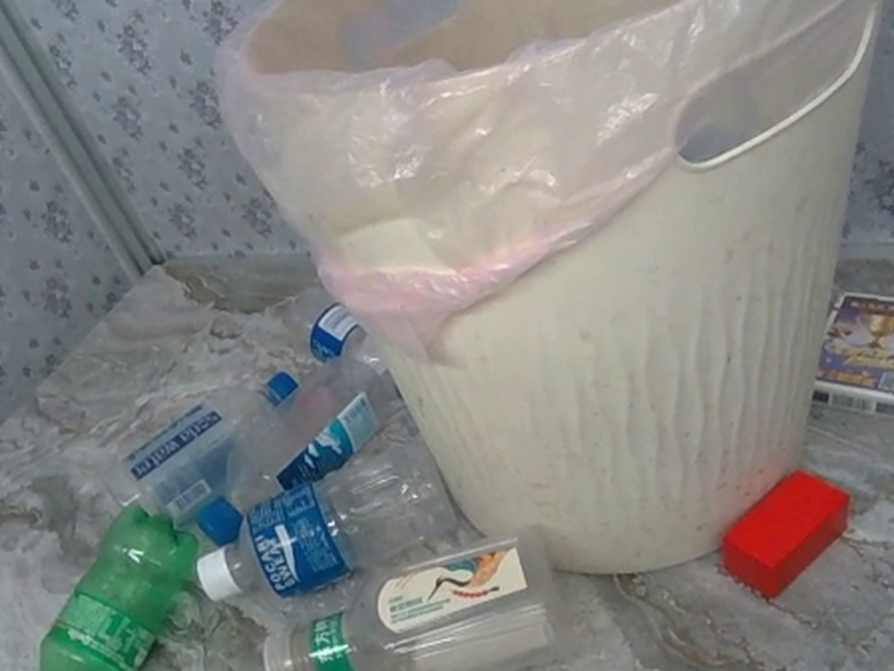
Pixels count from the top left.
Which is larger in real life: the green bottle or the red block at (785, 530)? Answer: the green bottle
If the red block at (785, 530) stays put, which way does the green bottle go to reach it, right or left? Answer: right
